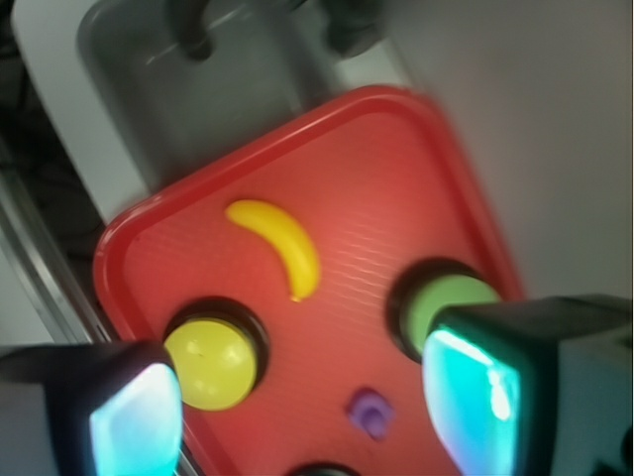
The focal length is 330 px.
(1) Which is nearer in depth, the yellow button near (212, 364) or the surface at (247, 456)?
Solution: The yellow button near (212, 364) is closest.
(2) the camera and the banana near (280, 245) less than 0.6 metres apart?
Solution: yes
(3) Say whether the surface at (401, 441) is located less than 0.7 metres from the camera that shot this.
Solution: yes
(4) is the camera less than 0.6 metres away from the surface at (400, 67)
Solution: yes
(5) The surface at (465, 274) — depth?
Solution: Looks like 0.247 metres.
